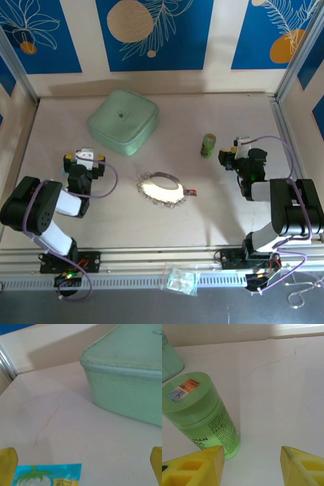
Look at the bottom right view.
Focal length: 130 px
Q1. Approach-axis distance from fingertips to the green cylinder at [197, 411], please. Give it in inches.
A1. about 0.8 in

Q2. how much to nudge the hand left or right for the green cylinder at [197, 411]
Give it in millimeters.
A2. left by 43 mm

